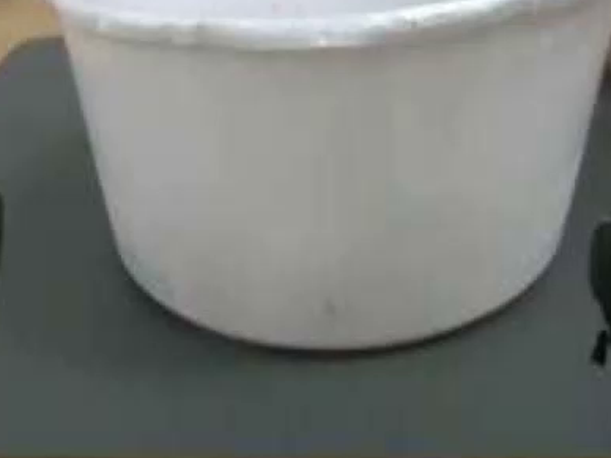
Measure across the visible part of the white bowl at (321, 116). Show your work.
Physical size ≈ 17.2 cm
Endpoints: (88, 132), (594, 98)
Apparent size = √((594 - 88)² + (132 - 98)²) = 507 px
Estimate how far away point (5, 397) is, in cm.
26.2
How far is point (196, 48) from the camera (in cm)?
21.2
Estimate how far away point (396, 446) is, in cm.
23.1
